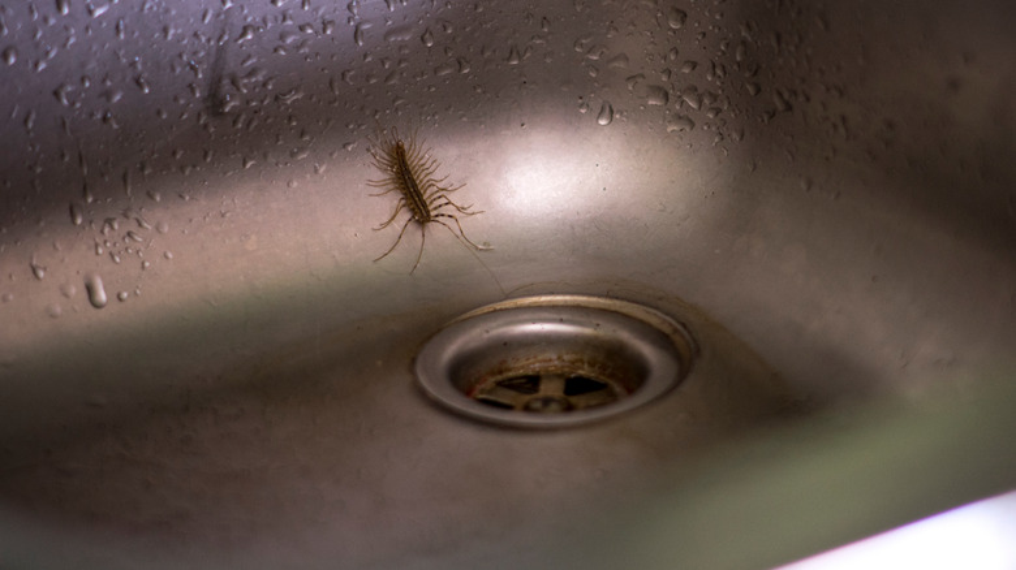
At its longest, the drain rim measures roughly 7.2 cm.
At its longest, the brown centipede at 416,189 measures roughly 4.8 cm.
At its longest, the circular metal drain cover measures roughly 7.1 cm.
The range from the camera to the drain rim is 37.0 cm.
